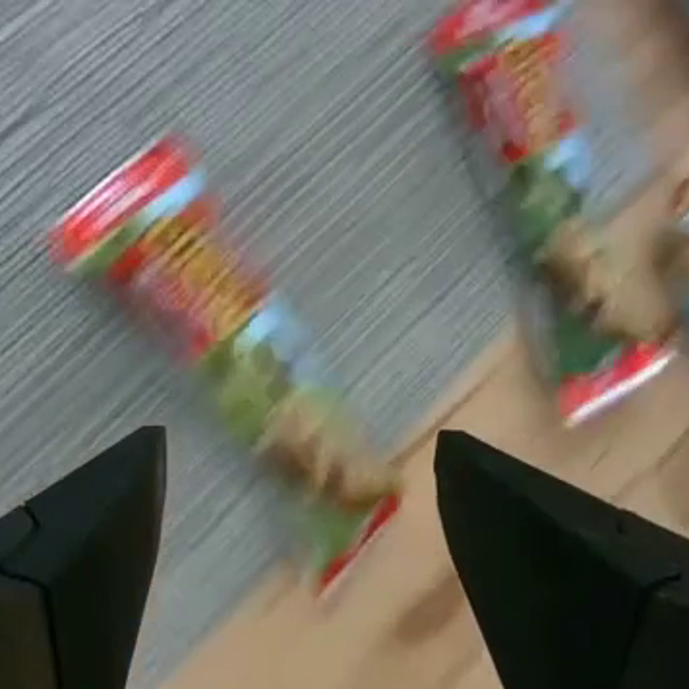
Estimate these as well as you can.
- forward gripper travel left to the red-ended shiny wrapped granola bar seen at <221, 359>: 49 mm
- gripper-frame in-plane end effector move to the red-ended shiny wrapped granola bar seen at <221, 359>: 18 mm to the left; 1 mm up
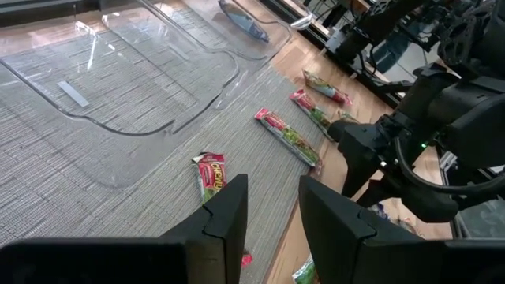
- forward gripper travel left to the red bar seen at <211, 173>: 175 mm
